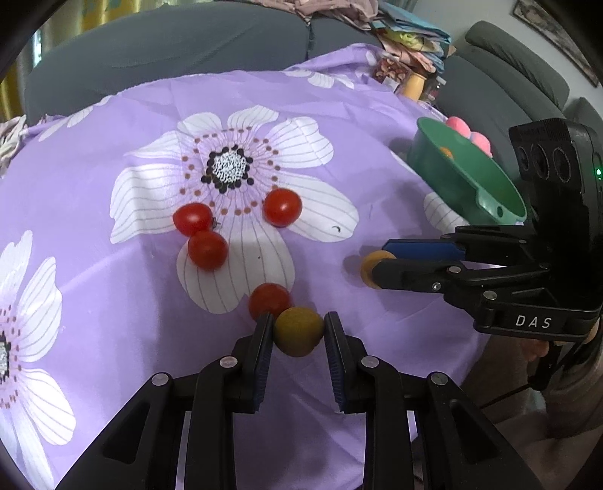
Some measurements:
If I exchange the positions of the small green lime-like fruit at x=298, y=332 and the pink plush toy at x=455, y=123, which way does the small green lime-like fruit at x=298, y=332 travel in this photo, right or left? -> right
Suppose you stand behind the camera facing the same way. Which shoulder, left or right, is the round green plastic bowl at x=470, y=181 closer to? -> right
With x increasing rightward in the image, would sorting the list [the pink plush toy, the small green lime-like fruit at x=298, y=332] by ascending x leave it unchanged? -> no
